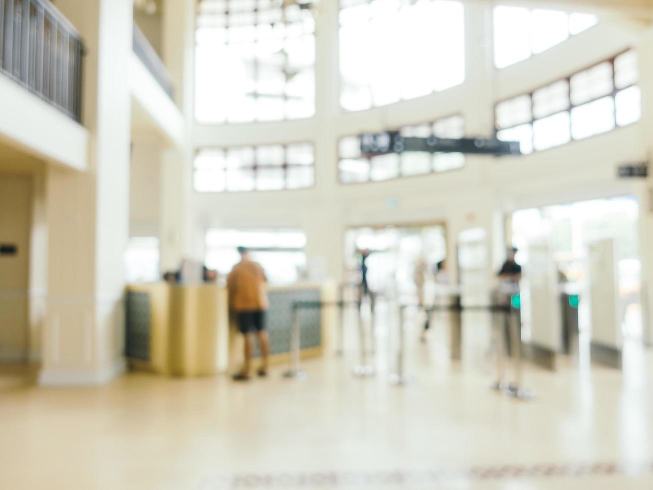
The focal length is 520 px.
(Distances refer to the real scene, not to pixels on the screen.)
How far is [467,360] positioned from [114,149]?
232 inches

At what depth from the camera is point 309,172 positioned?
15454 millimetres

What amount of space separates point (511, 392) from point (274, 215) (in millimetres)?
10836

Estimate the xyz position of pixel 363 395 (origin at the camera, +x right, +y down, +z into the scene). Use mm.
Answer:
(396, 1616, 5546)

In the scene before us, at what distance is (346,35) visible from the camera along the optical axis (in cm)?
1549

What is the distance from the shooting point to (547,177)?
1103 cm

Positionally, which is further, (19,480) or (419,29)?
(419,29)

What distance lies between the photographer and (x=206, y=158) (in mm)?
15536

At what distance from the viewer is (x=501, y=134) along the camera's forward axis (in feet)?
40.4

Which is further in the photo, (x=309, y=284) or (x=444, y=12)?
(x=444, y=12)

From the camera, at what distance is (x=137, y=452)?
3.77m

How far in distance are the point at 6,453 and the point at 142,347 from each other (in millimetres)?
3283

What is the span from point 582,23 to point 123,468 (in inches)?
431

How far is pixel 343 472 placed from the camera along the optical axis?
3.31 metres

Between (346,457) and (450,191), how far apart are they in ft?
34.6

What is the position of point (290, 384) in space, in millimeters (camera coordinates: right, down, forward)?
(-433, 1657, 6137)

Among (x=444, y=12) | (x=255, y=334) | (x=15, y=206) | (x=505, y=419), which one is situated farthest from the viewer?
(x=444, y=12)

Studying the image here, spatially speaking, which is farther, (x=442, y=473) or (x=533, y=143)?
(x=533, y=143)

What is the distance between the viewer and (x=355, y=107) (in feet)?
50.4

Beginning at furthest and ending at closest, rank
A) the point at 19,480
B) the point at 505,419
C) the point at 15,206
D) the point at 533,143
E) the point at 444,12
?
the point at 444,12 > the point at 533,143 > the point at 15,206 > the point at 505,419 > the point at 19,480

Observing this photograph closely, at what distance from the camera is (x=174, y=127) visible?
12.7 metres

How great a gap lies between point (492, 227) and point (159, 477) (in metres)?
10.4

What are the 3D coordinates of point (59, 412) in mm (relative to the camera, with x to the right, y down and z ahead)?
(-2573, 1613, 4980)
